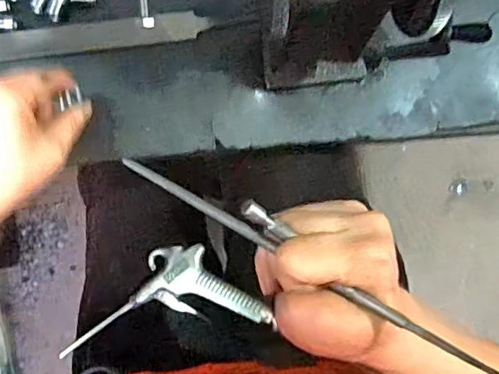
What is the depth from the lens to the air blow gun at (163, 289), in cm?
49.3
